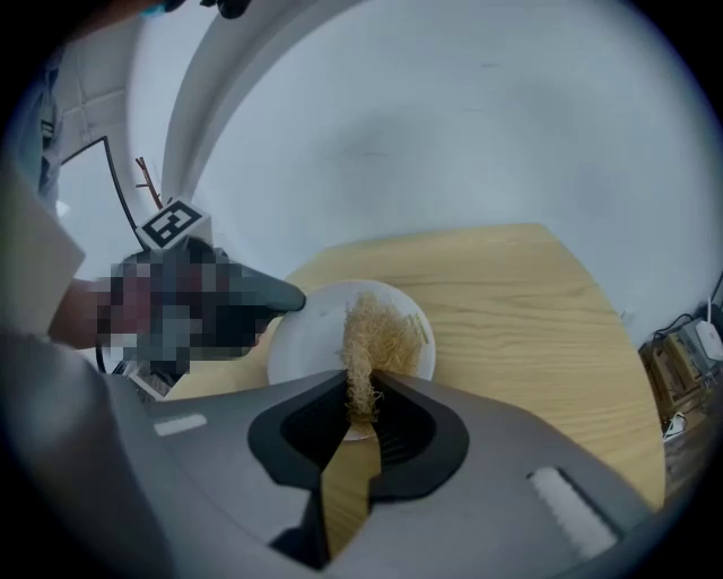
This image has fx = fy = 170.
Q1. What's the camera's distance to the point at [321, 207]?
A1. 464 millimeters.

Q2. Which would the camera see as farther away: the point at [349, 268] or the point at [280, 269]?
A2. The point at [280, 269].

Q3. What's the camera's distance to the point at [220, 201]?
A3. 648 millimeters.

